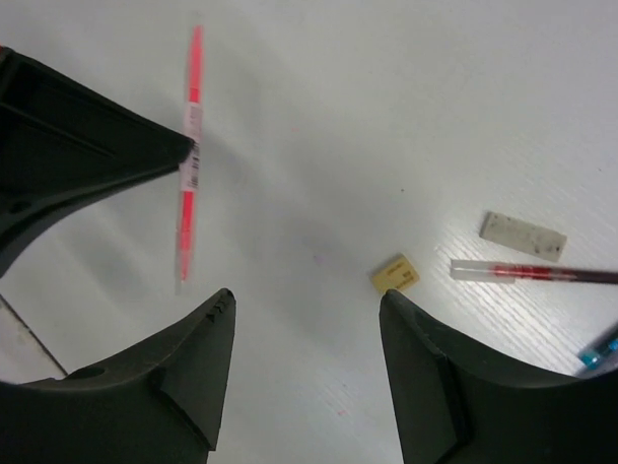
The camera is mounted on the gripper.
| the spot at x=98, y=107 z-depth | 0.19 meters. |
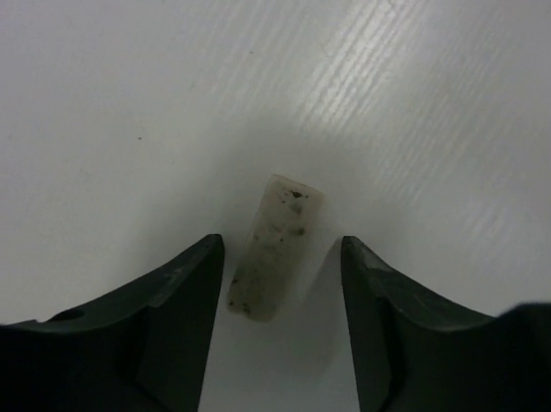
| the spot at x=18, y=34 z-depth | 0.14 meters. |
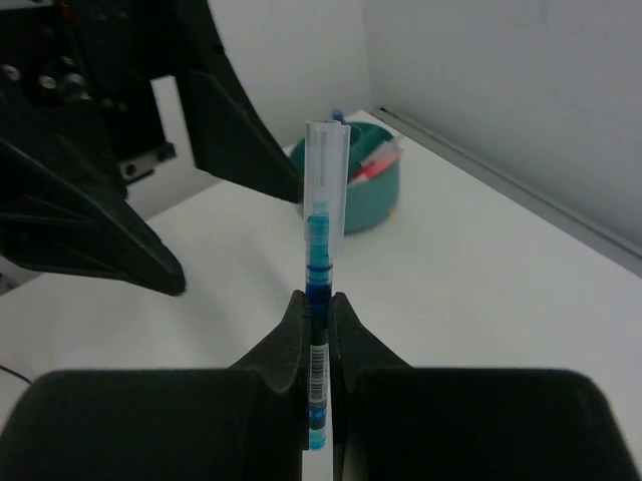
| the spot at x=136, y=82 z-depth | 0.19 meters. |
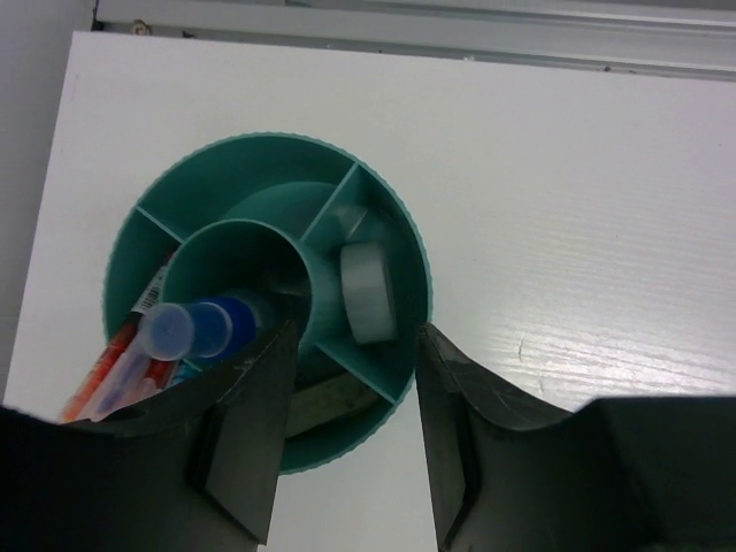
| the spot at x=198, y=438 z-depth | 0.07 meters. |
